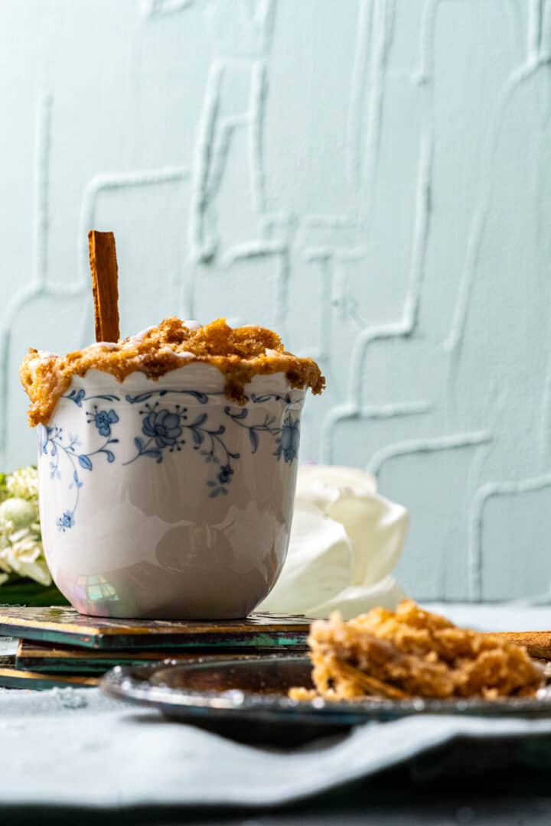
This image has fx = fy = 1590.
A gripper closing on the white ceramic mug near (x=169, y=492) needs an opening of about 3 inches.
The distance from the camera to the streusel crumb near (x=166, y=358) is 19 inches.
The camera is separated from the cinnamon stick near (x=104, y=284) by 21 inches.
